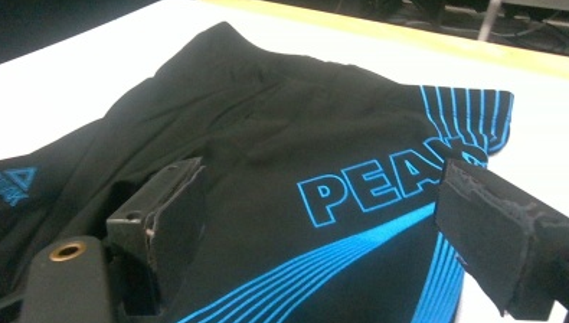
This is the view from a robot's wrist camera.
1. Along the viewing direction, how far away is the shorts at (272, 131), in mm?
I'd say 271 millimetres.
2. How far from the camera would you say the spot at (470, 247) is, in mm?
Estimated at 79 millimetres.
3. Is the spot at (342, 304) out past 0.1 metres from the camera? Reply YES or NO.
YES
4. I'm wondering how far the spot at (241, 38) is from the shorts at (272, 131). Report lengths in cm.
I get 16.0 centimetres.
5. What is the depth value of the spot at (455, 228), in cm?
Close to 8.5 centimetres.
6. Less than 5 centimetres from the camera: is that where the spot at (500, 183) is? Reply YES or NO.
NO
